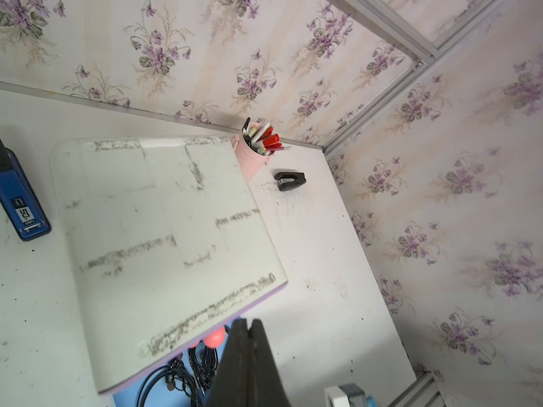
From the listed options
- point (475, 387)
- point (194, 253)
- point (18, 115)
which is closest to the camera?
point (194, 253)

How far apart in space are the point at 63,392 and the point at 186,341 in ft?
0.818

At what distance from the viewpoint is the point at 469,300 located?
2.097 ft

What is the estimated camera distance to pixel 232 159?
286 millimetres

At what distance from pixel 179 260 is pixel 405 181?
752 millimetres

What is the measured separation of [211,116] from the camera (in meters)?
0.632

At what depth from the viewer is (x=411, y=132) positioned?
2.420 feet

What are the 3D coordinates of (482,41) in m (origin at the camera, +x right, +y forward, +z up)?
(0.518, 0.613, 0.377)

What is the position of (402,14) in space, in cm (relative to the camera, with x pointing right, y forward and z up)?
(30.1, 55.7, 41.3)

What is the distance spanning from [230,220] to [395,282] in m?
0.718

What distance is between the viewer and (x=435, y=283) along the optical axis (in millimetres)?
696

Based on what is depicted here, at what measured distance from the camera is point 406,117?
29.38 inches

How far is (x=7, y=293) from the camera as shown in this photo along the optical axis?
27.4 cm

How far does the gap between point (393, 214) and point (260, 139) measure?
20.00 inches

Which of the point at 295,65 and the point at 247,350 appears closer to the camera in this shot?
the point at 247,350

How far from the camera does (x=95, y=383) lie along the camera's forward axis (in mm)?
153

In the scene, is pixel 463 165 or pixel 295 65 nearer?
pixel 295 65
